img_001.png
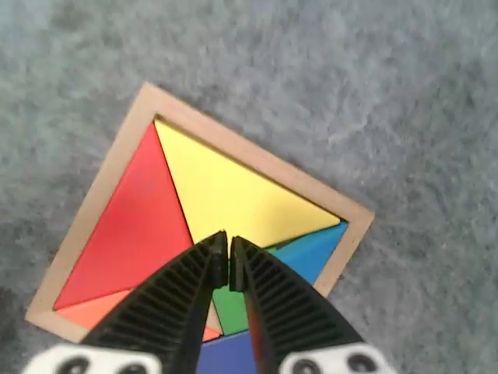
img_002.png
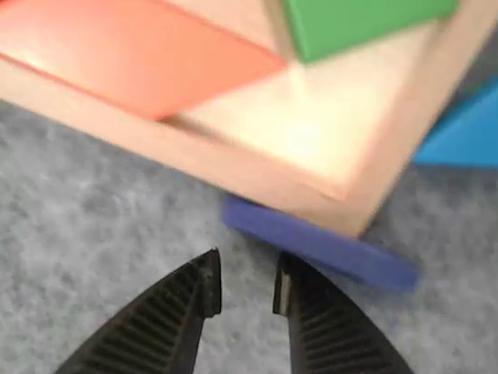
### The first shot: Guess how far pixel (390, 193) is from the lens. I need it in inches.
roughly 7.0 in

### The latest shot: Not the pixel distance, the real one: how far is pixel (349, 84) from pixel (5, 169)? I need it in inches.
roughly 3.7 in

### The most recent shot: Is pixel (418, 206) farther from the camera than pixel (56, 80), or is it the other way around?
pixel (418, 206)

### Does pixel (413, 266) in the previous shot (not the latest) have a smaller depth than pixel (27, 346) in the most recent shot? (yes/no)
no

